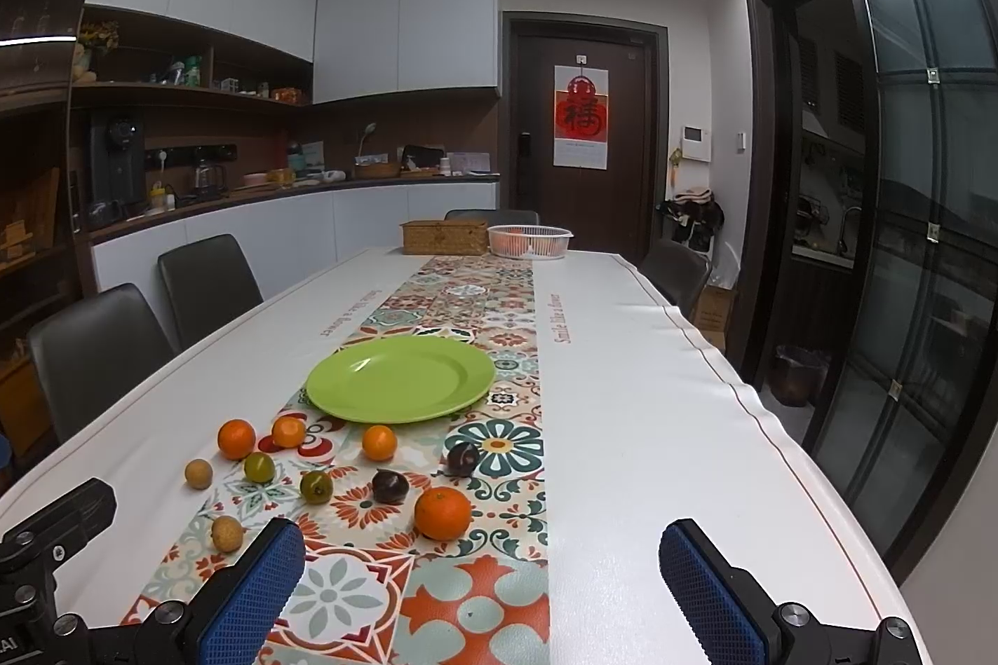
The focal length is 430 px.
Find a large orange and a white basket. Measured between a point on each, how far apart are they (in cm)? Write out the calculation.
Large orange: pixel (442, 512), depth ≈ 28.7 cm
White basket: pixel (513, 240), depth ≈ 121.1 cm
Offset across the image ≈ 53.9 cm
Depth offset = 121.1 - 28.7 = 92.4 cm
Total distance = √(offset across the image² + depth offset²) = √(53.9² + 92.4²) = 107.0 cm
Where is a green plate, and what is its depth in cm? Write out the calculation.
Location: (388, 380)
Edge pixels: (307, 379), (492, 379)
Size in the image = 492 - 307 = 185 px
True size ≈ 21.6 cm
Depth = focal length · true size / size in the image = 430 · 21.6 / 185 = 50.2 cm
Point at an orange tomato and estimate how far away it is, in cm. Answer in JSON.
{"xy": [236, 434], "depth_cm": 35.9}
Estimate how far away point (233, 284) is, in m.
1.217
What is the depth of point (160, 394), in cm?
48.4
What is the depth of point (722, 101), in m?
1.719
